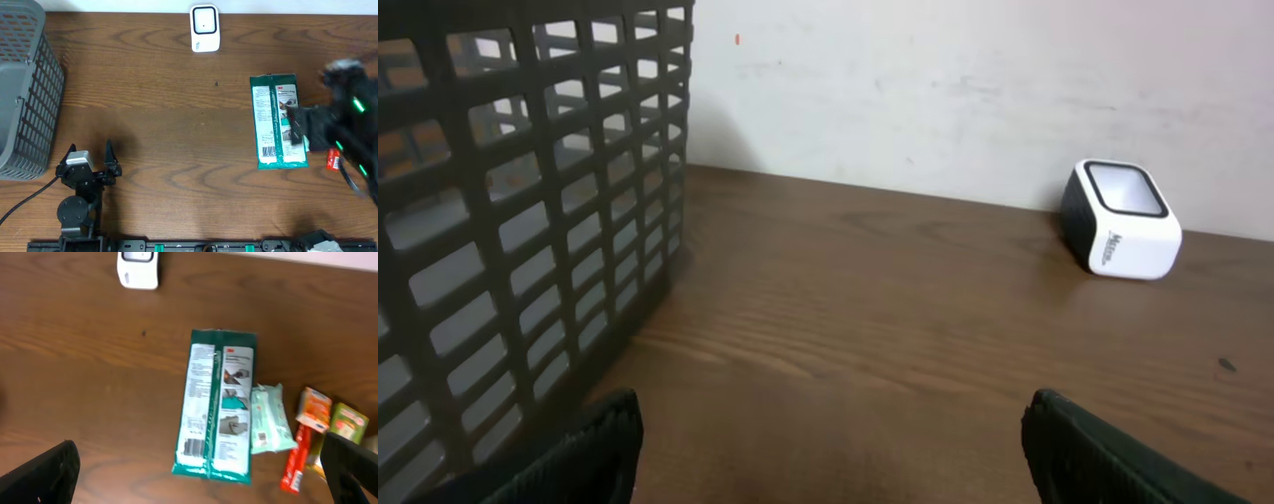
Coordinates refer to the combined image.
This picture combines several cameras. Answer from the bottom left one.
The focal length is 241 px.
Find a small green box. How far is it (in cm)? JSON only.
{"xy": [348, 424], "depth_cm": 43.2}
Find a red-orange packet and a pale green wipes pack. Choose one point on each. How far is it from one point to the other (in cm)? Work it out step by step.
Red-orange packet: at (304, 438), depth ≈ 44.3 cm
Pale green wipes pack: at (270, 419), depth ≈ 45.0 cm
Offset in the image plane ≈ 7.0 cm
Depth offset = 45.0 − 44.3 = 0.7 cm
Total distance = √(offset in the image plane² + depth offset²) = √(7.0² + 0.7²) = 7.0 cm
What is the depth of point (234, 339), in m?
0.517
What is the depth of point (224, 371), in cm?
48.5
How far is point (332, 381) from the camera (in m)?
0.505
